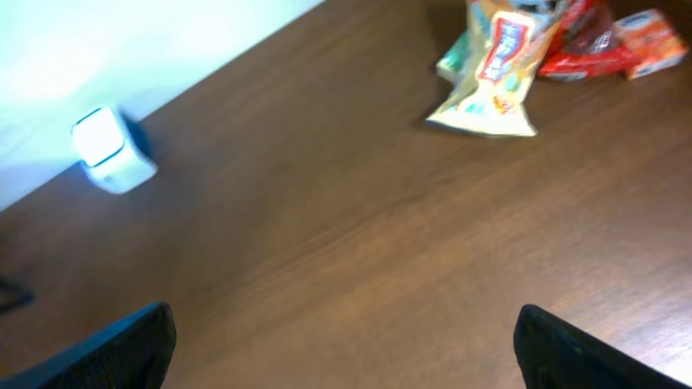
Say the depth of the spot at <631, 88>. Answer: About 44.0 cm.
The spot at <128, 89>: more than 110 cm from the lens or not? (yes/no) Answer: no
distance from camera to the spot at <268, 128>? Answer: Maybe 58.0 cm.
